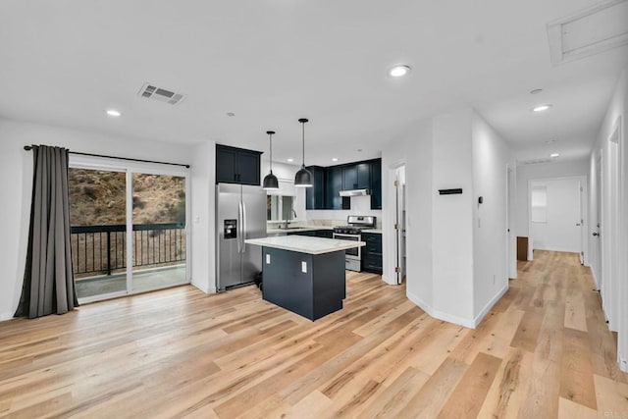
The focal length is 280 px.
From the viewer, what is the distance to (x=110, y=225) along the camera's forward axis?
441 centimetres

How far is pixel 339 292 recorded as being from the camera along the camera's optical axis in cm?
379

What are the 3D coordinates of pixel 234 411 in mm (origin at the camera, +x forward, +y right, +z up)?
(1903, -547, -1382)

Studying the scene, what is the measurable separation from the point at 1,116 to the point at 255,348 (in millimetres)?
4116

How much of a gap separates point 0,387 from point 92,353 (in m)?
0.59

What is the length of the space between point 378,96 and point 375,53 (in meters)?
0.81

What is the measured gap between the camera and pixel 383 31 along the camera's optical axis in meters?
1.82

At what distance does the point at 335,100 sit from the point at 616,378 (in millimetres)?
3393

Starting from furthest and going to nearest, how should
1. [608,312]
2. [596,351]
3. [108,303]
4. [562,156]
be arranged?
[562,156], [108,303], [608,312], [596,351]

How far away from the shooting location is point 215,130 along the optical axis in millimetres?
3994

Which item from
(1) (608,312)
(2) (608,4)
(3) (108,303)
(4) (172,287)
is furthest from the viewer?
(4) (172,287)

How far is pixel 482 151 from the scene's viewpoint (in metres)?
3.51

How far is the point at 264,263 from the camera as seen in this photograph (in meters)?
4.20

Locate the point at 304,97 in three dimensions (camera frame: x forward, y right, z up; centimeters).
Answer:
(286, -10, 115)

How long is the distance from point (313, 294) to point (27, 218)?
12.5 feet

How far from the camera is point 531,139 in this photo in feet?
15.2

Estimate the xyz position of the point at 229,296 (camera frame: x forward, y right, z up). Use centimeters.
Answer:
(440, -134, -138)

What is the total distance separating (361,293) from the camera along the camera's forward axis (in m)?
4.46

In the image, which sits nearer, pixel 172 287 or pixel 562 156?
pixel 172 287

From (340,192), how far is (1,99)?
5.52 metres

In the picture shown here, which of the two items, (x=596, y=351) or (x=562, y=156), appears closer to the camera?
(x=596, y=351)

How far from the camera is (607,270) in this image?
3270mm

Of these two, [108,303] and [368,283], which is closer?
[108,303]
